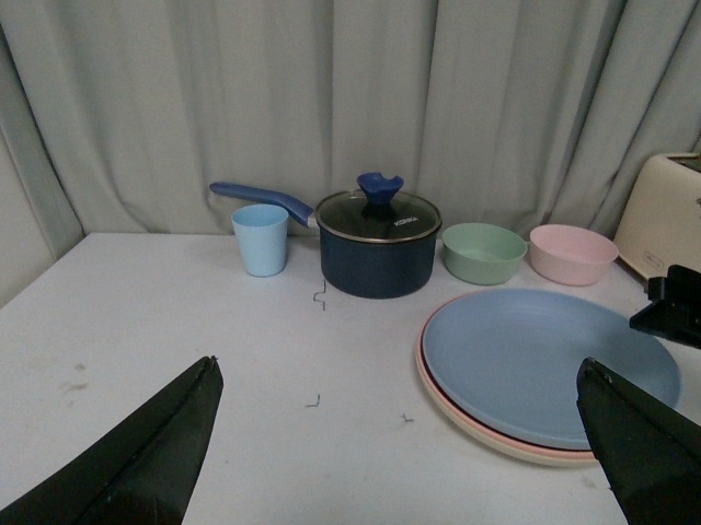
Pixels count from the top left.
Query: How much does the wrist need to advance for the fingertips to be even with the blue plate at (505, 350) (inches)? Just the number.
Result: 11.4
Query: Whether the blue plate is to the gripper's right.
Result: Yes
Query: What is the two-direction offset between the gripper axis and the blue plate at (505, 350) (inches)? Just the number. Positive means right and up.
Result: [6.3, -9.7]
